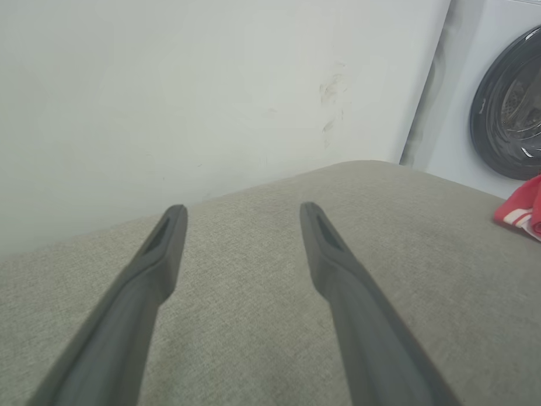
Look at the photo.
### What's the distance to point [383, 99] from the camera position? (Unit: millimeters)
824 mm

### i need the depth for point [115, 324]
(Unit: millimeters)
63 mm

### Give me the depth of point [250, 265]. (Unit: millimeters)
231 mm

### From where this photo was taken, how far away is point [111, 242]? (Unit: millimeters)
250 mm

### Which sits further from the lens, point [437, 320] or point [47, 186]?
point [47, 186]

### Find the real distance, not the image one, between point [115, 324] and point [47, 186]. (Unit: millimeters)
401 mm

